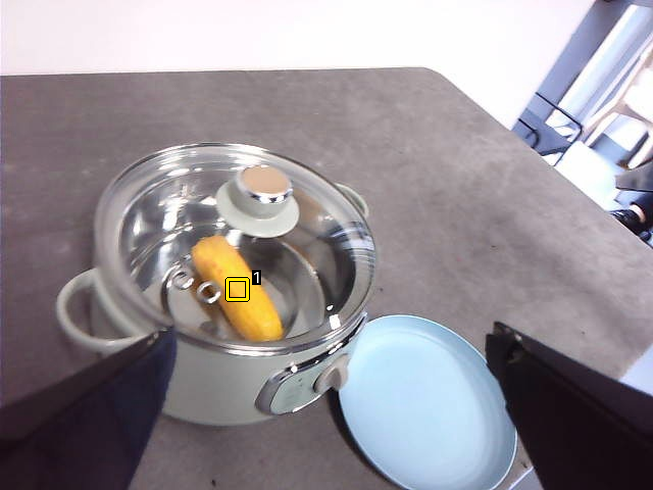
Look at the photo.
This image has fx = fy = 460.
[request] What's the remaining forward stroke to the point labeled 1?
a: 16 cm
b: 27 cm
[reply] b
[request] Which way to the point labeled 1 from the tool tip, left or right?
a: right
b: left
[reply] b
